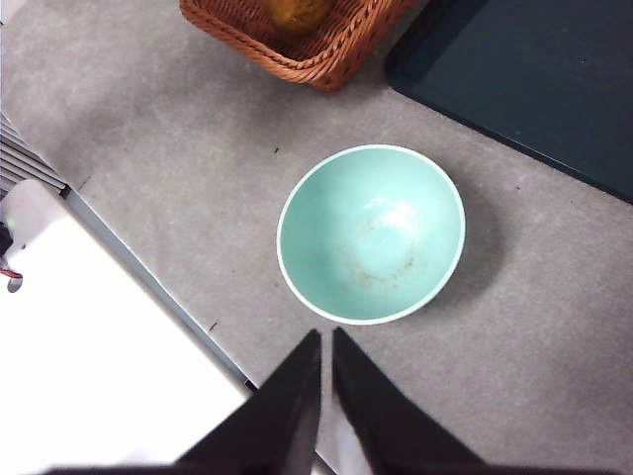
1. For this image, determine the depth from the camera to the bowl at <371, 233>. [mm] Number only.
331
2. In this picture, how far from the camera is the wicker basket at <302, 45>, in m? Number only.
0.408
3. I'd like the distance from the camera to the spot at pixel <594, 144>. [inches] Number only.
11.8
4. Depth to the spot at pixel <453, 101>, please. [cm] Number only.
34.3
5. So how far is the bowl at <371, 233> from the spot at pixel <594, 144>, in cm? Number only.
16.0
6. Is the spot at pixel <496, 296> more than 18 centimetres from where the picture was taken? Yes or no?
yes
